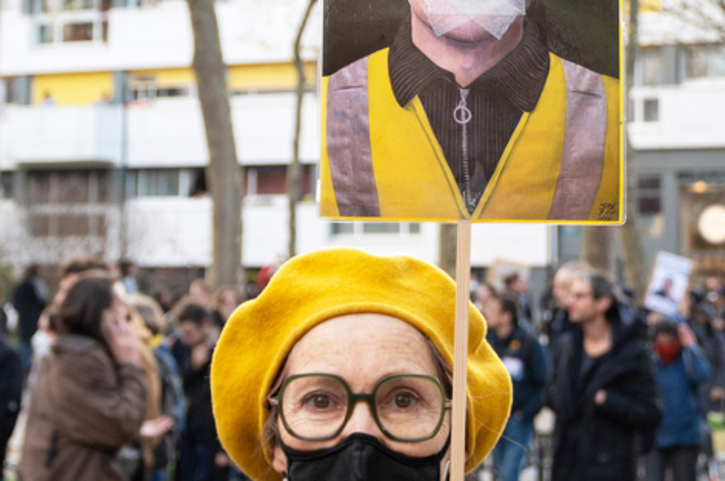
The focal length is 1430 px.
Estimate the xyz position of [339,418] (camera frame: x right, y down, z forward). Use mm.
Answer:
(-37, 288, 2323)

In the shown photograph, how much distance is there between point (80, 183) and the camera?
1796 inches

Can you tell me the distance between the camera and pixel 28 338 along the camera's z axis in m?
12.8

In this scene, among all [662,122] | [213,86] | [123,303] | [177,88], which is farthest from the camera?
[177,88]

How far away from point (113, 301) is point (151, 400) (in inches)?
35.3

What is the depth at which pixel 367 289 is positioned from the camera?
2.40 metres

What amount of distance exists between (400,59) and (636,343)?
605 cm

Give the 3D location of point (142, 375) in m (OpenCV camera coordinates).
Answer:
(-1.02, 0.63, 6.68)

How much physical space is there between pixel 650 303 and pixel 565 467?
175 inches

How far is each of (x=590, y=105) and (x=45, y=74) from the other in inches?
1874

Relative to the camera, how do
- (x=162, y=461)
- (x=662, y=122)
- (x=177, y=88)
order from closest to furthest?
(x=162, y=461)
(x=662, y=122)
(x=177, y=88)

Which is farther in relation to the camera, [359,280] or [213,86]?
[213,86]

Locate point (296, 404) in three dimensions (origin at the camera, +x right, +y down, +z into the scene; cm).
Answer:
(-11, 27, 236)

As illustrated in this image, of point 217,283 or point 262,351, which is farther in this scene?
point 217,283

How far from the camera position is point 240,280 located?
17976 mm

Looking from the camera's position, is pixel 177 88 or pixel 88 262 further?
pixel 177 88

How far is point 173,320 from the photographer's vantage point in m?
12.2

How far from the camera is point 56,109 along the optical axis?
46308mm

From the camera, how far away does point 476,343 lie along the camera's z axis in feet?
8.22

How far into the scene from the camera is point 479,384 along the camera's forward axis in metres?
2.48

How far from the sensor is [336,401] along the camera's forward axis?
2332 mm

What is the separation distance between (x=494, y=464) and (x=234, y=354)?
32.5ft

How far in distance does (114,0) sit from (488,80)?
46.9 meters
